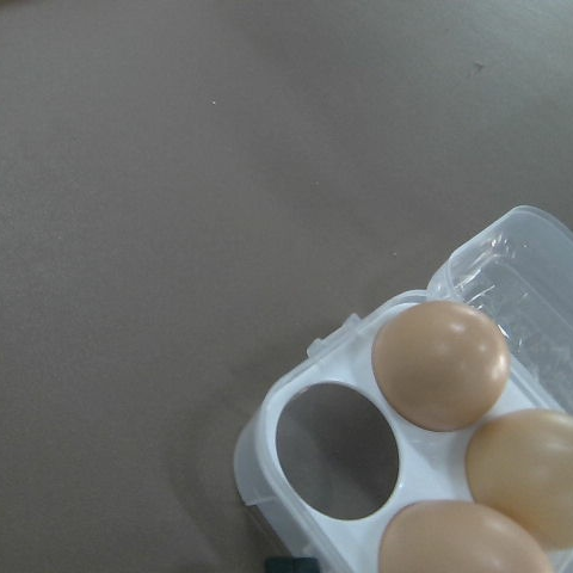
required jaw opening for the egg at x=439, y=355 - 40 millimetres
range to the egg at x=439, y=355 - 167 millimetres
